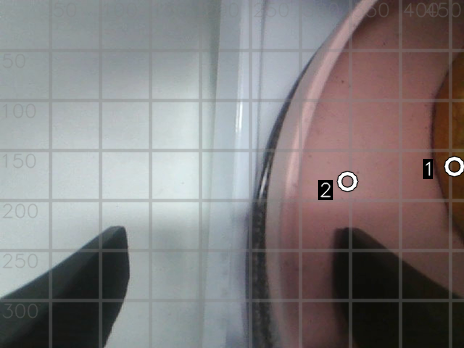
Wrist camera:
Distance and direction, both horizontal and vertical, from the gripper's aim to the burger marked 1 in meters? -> right by 0.077 / up by 0.025
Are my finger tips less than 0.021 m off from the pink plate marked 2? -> no
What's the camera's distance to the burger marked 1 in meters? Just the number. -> 0.126
